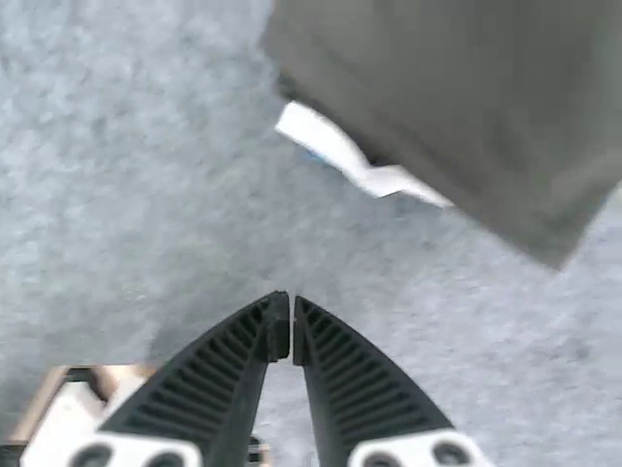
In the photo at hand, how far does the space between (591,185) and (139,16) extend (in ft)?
0.71

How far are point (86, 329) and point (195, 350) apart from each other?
0.592ft

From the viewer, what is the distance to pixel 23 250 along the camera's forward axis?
233 mm

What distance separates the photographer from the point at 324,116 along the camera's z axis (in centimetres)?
17.6

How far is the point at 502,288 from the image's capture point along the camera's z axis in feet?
0.91

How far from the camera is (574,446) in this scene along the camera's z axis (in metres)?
0.32

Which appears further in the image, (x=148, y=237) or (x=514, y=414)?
(x=514, y=414)

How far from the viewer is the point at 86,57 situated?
21.4 cm

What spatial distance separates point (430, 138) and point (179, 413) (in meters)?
0.13

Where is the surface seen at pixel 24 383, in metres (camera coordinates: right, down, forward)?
(-0.170, 0.086, 0.251)

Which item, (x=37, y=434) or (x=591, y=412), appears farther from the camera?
(x=591, y=412)

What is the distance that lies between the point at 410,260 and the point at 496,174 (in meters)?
0.10

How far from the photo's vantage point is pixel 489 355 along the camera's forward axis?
28.7cm

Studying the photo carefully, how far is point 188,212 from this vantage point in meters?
0.24

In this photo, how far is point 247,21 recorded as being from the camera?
220mm

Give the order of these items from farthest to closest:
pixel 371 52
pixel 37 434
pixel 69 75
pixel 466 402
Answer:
pixel 466 402
pixel 37 434
pixel 69 75
pixel 371 52

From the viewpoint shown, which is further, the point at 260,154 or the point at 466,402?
the point at 466,402

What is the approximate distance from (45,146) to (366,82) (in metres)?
0.17

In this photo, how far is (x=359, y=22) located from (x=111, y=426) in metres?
0.15

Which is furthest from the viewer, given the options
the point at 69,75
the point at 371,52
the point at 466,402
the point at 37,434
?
the point at 466,402

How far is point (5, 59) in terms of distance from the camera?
21.0 cm

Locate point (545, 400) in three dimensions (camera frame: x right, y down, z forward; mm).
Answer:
(154, 114, 302)

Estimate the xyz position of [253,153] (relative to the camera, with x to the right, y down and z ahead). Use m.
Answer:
(-0.036, -0.043, 0.236)
